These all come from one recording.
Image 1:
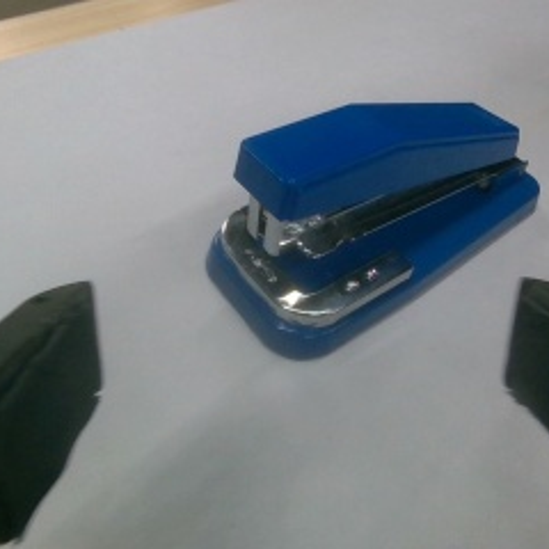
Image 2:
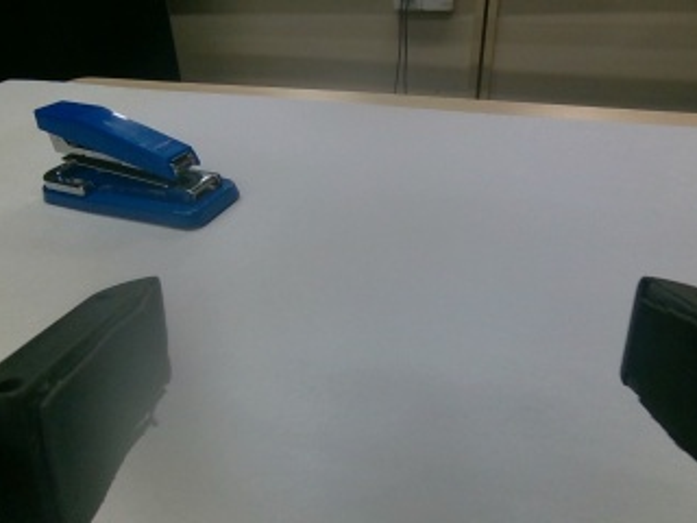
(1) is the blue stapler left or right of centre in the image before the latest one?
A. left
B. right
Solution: B
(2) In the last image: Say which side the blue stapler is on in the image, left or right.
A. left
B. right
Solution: A
